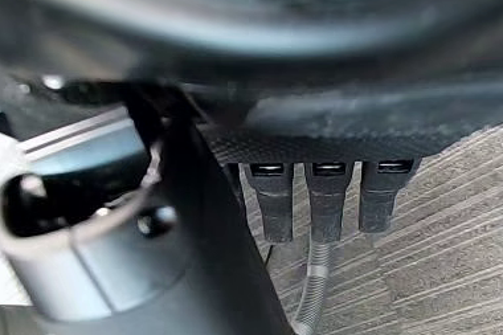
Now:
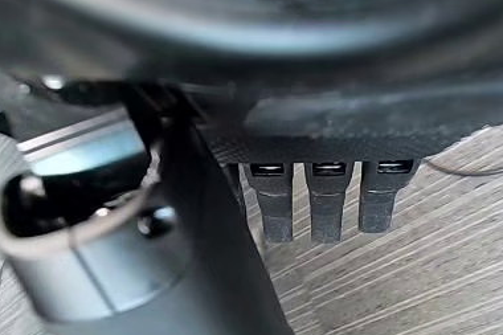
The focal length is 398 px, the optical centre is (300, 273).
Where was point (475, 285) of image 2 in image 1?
out of view
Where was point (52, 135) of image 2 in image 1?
on the gripper
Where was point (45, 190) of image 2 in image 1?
on the gripper
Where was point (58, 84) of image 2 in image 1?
on the gripper
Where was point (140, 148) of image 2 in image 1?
on the gripper
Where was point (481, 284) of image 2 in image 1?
out of view
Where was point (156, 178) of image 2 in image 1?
on the gripper
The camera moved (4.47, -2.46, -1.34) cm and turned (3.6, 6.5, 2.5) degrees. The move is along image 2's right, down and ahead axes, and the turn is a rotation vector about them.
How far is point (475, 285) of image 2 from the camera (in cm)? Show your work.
Match in image 1: out of view, so can't triangulate
Depth by eye ≈ 63.0 cm
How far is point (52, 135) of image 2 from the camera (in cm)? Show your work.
Match in image 1: it moves with the camera, so can't triangulate
Depth by eye ≈ 5.5 cm
